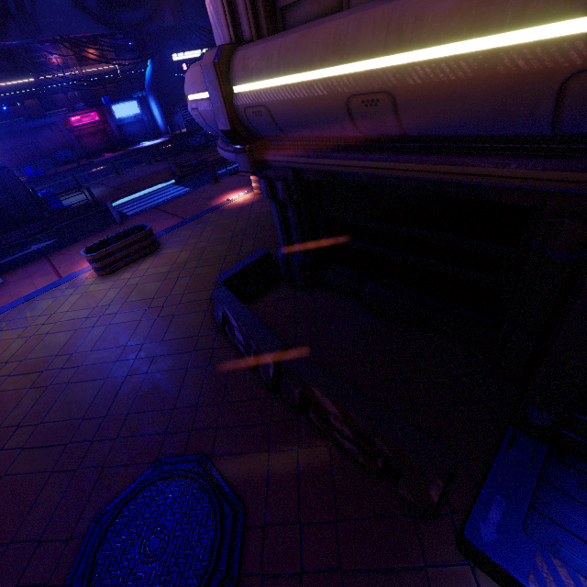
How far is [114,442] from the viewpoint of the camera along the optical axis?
4883 mm

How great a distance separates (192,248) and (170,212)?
187 inches

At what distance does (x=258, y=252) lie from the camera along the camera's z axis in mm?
7309

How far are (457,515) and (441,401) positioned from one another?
146 cm

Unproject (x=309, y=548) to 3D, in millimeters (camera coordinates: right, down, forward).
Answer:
(185, 2930, 3379)

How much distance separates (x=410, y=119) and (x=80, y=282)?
424 inches

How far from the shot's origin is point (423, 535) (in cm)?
329

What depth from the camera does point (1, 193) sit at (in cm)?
1582

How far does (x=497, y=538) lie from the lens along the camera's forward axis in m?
2.84

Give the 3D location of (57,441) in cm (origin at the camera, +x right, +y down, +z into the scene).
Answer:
(-410, 257, 509)

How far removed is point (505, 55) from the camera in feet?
7.25

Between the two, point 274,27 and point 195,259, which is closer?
point 274,27

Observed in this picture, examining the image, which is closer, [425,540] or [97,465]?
[425,540]

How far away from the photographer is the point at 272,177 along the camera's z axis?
5.97 m

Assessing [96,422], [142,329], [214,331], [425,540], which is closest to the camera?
[425,540]

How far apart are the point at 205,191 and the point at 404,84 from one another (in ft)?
47.1

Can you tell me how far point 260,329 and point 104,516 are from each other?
3.30 metres

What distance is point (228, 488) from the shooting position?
13.1 feet

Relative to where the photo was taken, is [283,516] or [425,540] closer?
[425,540]

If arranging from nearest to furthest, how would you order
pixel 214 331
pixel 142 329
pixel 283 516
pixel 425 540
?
pixel 425 540 < pixel 283 516 < pixel 214 331 < pixel 142 329

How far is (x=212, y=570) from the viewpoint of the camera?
10.8ft

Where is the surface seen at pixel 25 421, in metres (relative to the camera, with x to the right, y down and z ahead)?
(-5.09, 2.43, 5.57)

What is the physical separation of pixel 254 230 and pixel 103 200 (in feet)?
42.8
